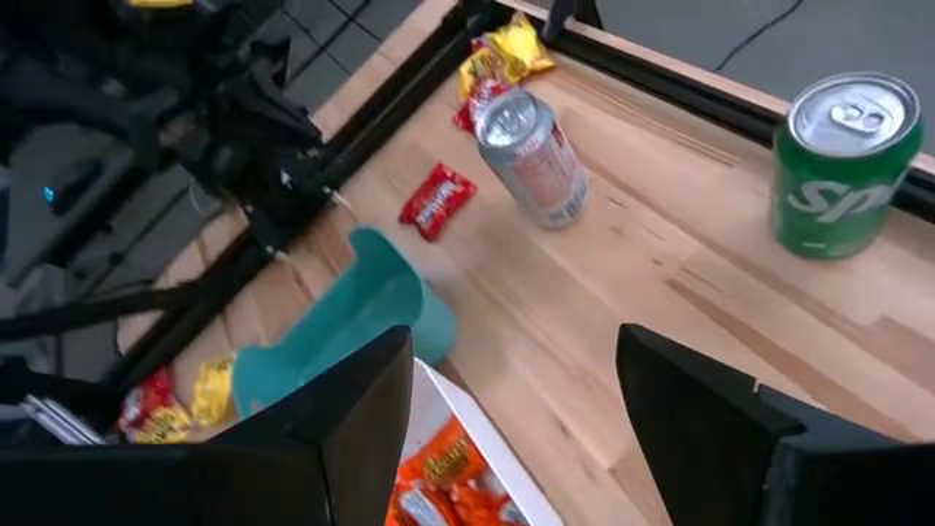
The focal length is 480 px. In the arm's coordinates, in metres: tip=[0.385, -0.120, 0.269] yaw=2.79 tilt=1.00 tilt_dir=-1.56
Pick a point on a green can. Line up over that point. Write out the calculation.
Green can: at (849, 133)
Where the gripper would land: (690, 478)
Gap right in the image ≈ 0.126 m
Gap up in the image ≈ 0.142 m
Image right, in the arm's axes = (cos(yaw), sin(yaw)) = (cos(2.79), sin(2.79)) = (-0.939, 0.344)
Image up, in the arm's axes = (-sin(yaw), cos(yaw)) = (-0.344, -0.939)
Move = gap right × image right + gap up × image up = 0.126 × (-0.939, 0.344) + 0.142 × (-0.344, -0.939) = (-0.167, -0.090) m
New position = tip + move = (0.385, -0.120) + (-0.167, -0.090) = (0.218, -0.210) m
Length of the move = √((-0.167)² + (-0.090)²) = 0.190 m
Lined up before moving (within 0.02 m)? 0.190 ≥ 0.02, so no
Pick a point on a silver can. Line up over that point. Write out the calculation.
Silver can: at (528, 152)
Where the gripper would land: (690, 478)
Gap right in the image ≈ -0.052 m
Gap up in the image ≈ 0.215 m
Image right, in the arm's axes = (cos(yaw), sin(yaw)) = (cos(2.79), sin(2.79)) = (-0.939, 0.344)
Image up, in the arm's axes = (-sin(yaw), cos(yaw)) = (-0.344, -0.939)
Move = gap right × image right + gap up × image up = -0.052 × (-0.939, 0.344) + 0.215 × (-0.344, -0.939) = (-0.025, -0.220) m
New position = tip + move = (0.385, -0.120) + (-0.025, -0.220) = (0.360, -0.340) m
Length of the move = √((-0.025)² + (-0.220)²) = 0.221 m
Lined up before moving (within 0.02 m)? 0.221 ≥ 0.02, so no
